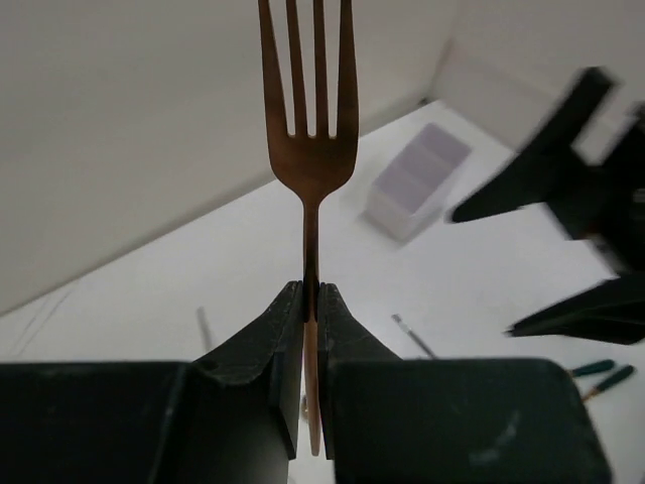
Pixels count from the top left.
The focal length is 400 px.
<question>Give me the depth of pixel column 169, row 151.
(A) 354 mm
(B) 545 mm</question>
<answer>B</answer>
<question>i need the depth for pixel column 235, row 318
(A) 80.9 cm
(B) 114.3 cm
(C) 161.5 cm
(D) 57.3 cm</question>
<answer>D</answer>
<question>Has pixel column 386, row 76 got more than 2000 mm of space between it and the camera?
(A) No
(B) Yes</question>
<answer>A</answer>
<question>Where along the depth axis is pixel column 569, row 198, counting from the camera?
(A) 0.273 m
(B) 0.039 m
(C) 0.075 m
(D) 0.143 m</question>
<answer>A</answer>
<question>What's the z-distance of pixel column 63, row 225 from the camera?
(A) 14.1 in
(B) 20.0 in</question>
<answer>B</answer>
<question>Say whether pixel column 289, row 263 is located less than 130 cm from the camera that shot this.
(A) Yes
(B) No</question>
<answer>A</answer>
